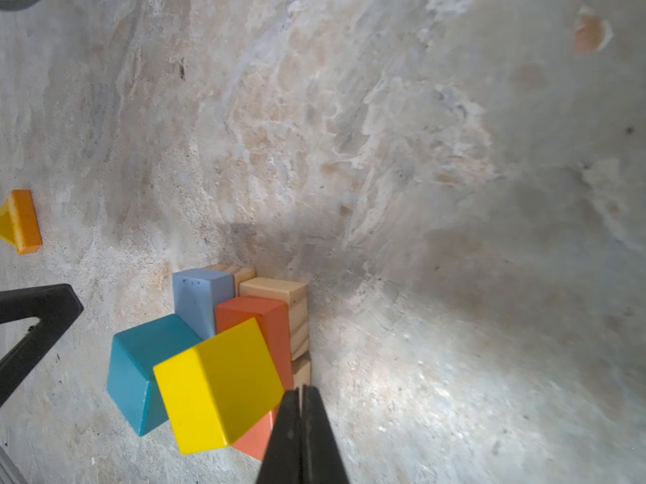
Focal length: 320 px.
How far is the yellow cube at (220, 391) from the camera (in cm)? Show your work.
Actual size ~ 3.2 cm
Opposite edges: (198, 344), (242, 436)
Size in the image = sqrt((242 - 198)**2 + (436 - 344)**2) = 102 px
Depth = focal length * actual size / size in the image = 320 * 3.2 / 102 = 10.0 cm
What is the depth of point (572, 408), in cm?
9.7
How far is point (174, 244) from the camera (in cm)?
20.3
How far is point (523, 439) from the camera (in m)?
0.105
